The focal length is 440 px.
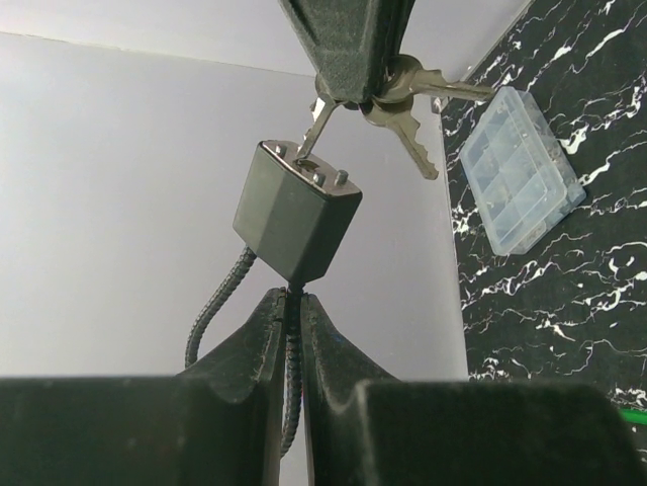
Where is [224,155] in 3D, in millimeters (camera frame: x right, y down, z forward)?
(-176, -156, 773)

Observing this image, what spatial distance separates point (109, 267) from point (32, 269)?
4.41 inches

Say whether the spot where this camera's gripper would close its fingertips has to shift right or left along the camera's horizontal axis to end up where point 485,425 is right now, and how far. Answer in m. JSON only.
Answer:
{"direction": "right", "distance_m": 0.022}

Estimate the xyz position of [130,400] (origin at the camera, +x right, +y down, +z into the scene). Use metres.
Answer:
(-0.014, 0.012, 0.031)

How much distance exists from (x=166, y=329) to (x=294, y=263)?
60.3 centimetres

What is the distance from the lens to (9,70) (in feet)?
2.381

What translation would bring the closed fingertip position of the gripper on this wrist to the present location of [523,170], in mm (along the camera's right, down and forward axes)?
(264, -111, 421)

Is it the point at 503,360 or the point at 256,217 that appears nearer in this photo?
the point at 256,217

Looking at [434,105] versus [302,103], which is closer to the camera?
[302,103]

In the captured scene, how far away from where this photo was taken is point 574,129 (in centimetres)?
54.5

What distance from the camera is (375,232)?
798 millimetres

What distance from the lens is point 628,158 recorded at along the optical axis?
0.471m

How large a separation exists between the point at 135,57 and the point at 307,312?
83.6 cm

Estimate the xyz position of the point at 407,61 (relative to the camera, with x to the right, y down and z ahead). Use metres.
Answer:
(0.022, -0.048, 0.117)

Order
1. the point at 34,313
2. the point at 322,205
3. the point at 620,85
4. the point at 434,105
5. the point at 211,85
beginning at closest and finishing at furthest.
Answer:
the point at 322,205 < the point at 620,85 < the point at 34,313 < the point at 211,85 < the point at 434,105

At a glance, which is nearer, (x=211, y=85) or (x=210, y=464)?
(x=210, y=464)

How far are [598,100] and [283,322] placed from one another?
54.3cm

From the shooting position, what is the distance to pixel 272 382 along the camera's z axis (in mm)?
74

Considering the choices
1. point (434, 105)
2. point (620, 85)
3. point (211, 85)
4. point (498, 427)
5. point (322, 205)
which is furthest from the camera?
point (434, 105)

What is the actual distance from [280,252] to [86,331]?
628 mm

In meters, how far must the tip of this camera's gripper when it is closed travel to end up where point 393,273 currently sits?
0.647

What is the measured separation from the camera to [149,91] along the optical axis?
0.774 meters

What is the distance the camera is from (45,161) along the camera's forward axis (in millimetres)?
695

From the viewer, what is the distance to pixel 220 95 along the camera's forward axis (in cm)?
80.6

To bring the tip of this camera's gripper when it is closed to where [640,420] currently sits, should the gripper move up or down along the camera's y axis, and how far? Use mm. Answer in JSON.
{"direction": "down", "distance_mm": 149}

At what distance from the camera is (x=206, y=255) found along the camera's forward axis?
2.337ft

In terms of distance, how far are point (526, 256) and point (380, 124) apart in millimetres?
562
